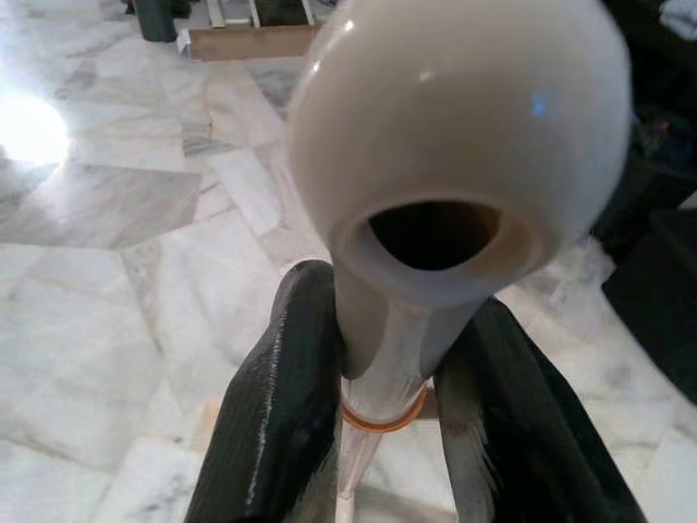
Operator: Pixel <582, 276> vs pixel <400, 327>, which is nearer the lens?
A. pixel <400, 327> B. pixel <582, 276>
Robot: A
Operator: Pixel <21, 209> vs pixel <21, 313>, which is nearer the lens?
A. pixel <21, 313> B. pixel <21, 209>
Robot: A
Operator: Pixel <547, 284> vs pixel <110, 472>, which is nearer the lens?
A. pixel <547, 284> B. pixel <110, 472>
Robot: B
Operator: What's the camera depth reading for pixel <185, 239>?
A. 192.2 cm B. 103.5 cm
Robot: B
